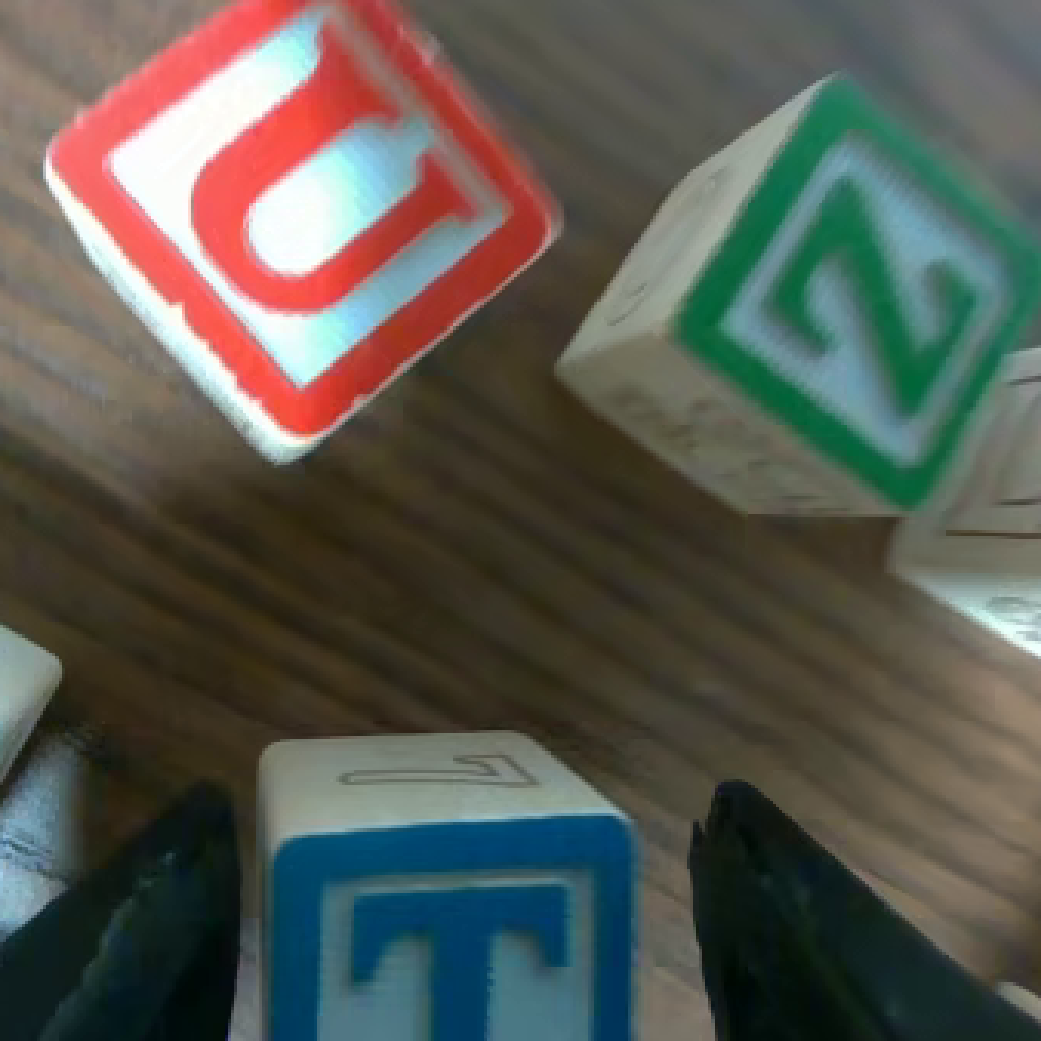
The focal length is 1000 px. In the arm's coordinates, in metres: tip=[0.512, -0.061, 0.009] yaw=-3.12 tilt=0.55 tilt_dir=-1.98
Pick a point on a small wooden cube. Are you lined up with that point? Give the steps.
Small wooden cube: pixel (448, 854)
Spot straight below the gripper: (450, 841)
Offset right in the image ≈ -0.004 m
Offset up in the image ≈ 0.004 m
Image right, in the arm's axes = (cos(yaw), sin(yaw)) = (cos(-3.12), sin(-3.12)) = (-1.000, -0.022)
Image up, in the arm's axes = (-sin(yaw), cos(yaw)) = (0.022, -1.000)
Move = offset right × image right + offset up × image up = -0.004 × (-1.000, -0.022) + 0.004 × (0.022, -1.000) = (0.004, -0.004) m
Target = tip + move = (0.512, -0.061) + (0.004, -0.004) = (0.516, -0.065) m
Length of the move = √(0.004² + (-0.004)²) = 0.006 m
Lined up (within 0.02 m)? 0.006 < 0.02, so yes
